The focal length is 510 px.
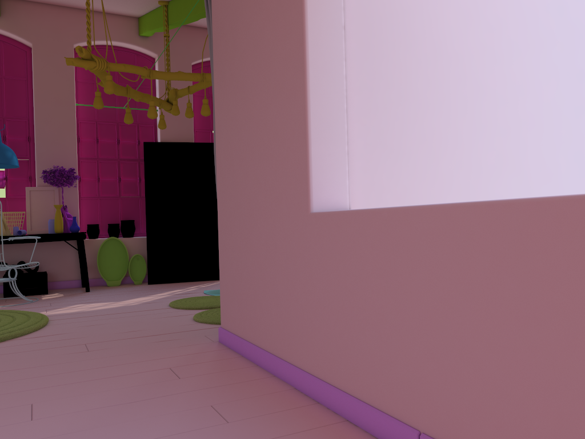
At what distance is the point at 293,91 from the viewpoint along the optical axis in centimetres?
264

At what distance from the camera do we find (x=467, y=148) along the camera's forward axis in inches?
123

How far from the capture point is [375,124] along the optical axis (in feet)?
9.18

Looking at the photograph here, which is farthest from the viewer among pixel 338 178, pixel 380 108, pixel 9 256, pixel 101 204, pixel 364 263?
pixel 101 204

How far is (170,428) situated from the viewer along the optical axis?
2.20 metres

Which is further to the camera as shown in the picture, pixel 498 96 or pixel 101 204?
pixel 101 204

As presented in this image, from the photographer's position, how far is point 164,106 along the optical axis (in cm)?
614

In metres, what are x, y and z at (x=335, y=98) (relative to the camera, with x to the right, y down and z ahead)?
(0.22, -0.65, 2.59)

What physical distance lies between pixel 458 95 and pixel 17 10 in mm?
6740

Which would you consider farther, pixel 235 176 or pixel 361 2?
pixel 235 176

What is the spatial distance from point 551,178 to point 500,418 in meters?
2.44

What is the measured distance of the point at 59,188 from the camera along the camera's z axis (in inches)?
291

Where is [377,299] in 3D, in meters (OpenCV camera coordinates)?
(0.34, 0.30, 2.04)

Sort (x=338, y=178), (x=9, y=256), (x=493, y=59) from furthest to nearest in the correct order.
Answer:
1. (x=9, y=256)
2. (x=493, y=59)
3. (x=338, y=178)

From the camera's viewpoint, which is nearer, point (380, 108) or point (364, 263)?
point (364, 263)

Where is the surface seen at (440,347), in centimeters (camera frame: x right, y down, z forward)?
(50, 42, 173)

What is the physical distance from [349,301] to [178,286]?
17.9 ft

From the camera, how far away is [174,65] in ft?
26.8

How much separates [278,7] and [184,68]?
5880 millimetres

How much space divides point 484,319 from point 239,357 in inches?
82.0

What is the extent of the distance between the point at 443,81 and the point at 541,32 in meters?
1.00

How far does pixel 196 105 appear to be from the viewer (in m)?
8.55

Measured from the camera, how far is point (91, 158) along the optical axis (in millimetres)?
7776
